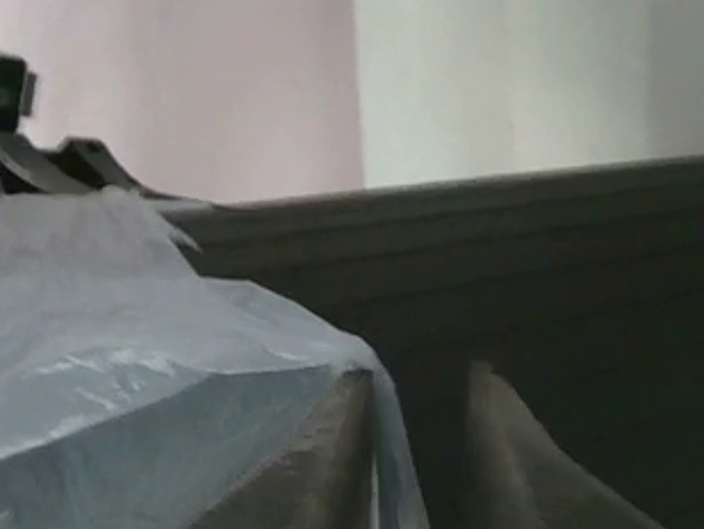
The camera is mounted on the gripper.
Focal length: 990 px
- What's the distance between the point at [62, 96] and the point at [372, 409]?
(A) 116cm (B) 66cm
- B
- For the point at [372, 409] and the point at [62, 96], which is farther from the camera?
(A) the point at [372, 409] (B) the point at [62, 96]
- B
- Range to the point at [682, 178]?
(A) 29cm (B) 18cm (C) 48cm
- A
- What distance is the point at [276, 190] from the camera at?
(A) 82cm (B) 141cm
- A
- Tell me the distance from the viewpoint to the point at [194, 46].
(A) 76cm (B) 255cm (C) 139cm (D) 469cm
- A
